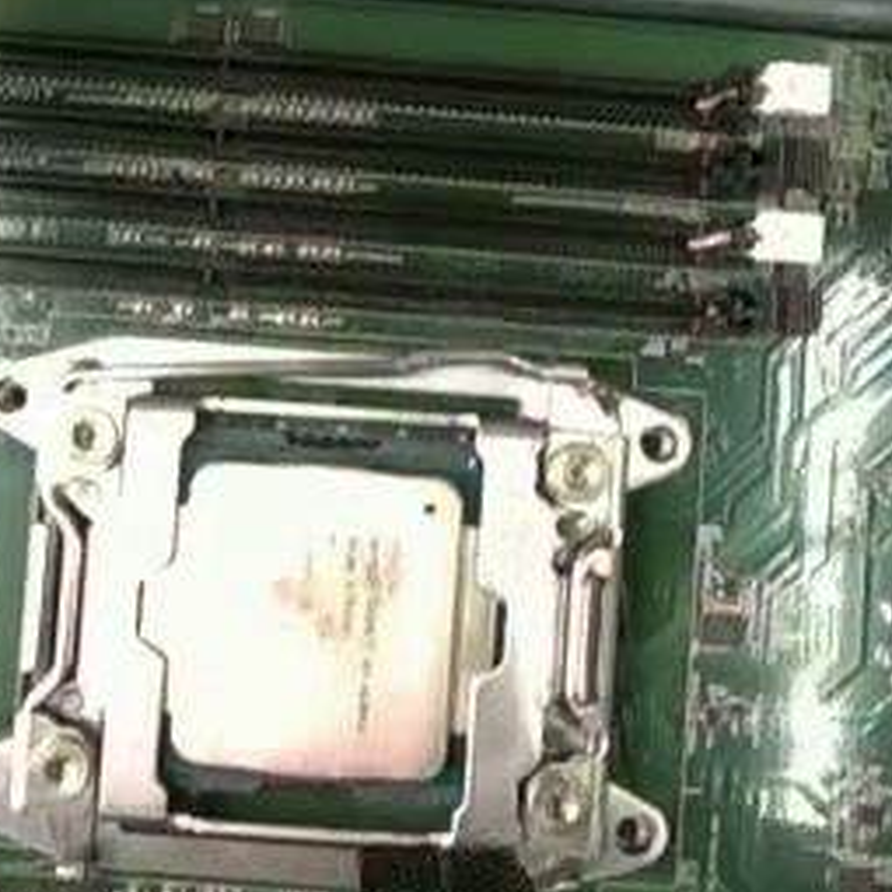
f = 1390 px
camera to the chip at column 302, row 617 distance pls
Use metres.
0.191 m.
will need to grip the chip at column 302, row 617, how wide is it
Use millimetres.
43 mm.
